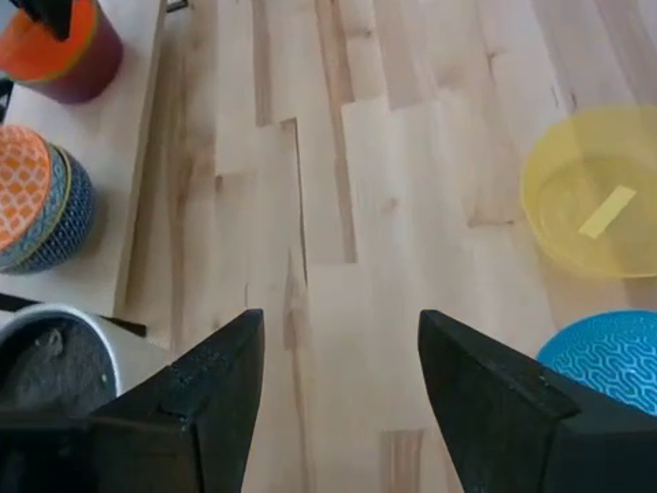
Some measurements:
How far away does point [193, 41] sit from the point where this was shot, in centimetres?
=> 51.2
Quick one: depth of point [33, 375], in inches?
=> 10.8
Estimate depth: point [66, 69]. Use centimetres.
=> 41.4
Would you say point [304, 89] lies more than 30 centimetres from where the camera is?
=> yes
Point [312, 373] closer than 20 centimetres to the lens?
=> no
